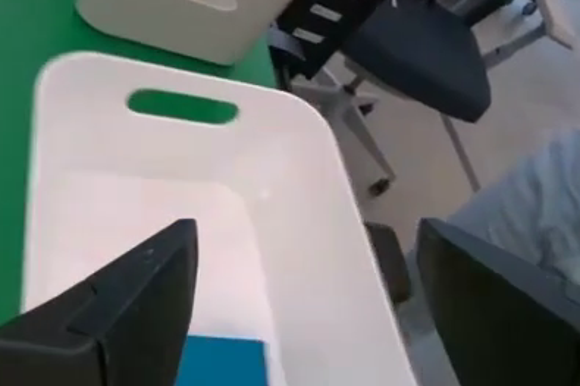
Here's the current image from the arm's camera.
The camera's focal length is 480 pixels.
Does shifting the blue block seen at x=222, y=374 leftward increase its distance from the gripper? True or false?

true

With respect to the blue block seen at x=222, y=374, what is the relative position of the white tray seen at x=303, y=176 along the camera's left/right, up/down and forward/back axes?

right: 1.5 in, up: 3.2 in, forward: 2.0 in

